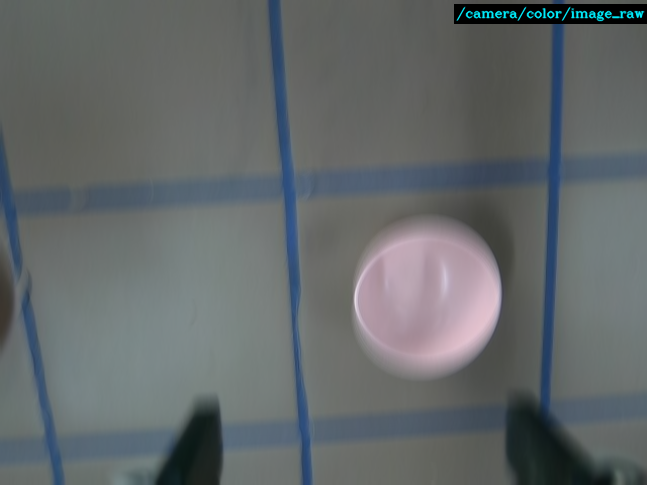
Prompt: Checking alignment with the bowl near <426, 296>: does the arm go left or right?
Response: right

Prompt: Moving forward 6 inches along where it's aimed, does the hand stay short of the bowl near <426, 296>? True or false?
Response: true

